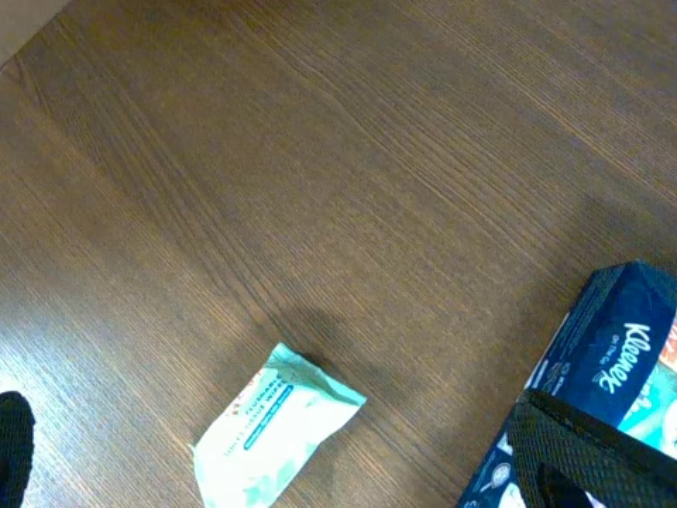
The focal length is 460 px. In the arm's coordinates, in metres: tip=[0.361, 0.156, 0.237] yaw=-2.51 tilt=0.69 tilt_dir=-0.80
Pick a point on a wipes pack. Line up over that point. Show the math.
Wipes pack: pixel (292, 407)
Where the gripper would land: (321, 379)
Error right in the image ≈ -0.017 m
Error up in the image ≈ -0.017 m
Image right, in the arm's axes = (cos(yaw), sin(yaw)) = (cos(-2.51), sin(-2.51)) = (-0.807, -0.590)
Image up, in the arm's axes = (-sin(yaw), cos(yaw)) = (0.590, -0.807)
Move = error right × image right + error up × image up = -0.017 × (-0.807, -0.590) + (-0.017) × (0.590, -0.807) = (0.004, 0.024) m
Target = tip + move = (0.361, 0.156) + (0.004, 0.024) = (0.365, 0.180) m
Distance to move = √(0.004² + 0.024²) = 0.024 m
Lined up before moving (within 0.02 m)? 0.024 ≥ 0.02, so no
